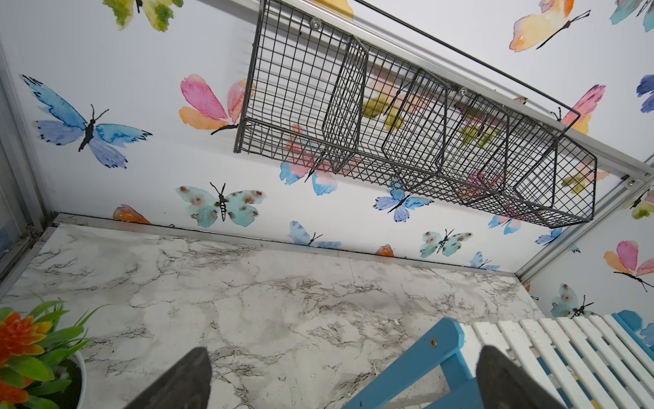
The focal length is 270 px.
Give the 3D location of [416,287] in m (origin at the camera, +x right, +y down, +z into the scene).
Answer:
(0.215, 0.187, 0.633)

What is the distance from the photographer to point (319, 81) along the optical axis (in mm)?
382

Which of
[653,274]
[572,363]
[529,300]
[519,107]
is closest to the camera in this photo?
[572,363]

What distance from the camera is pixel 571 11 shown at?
0.386 metres

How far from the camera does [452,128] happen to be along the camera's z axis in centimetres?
46.3

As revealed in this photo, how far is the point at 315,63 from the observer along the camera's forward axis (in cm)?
36.9

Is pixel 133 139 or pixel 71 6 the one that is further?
pixel 133 139

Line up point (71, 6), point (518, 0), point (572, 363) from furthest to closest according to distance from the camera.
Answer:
point (518, 0) > point (71, 6) > point (572, 363)

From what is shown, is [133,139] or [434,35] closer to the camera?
[434,35]

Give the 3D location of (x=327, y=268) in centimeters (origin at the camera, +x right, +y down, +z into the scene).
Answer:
(0.2, 12.8, 57.6)

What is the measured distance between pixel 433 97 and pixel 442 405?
0.392 metres

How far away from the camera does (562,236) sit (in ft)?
2.429

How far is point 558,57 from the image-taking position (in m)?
0.425

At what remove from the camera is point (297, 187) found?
514 millimetres

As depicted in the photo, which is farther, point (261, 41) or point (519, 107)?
point (519, 107)

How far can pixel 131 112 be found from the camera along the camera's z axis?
397 millimetres

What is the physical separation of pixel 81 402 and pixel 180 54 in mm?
363

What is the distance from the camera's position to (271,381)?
0.385 m

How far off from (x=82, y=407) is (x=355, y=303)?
400mm

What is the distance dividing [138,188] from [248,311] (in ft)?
0.887

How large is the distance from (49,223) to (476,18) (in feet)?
2.374

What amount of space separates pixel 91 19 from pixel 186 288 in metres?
0.350

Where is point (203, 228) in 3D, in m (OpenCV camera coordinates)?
(-0.239, 0.044, 0.535)
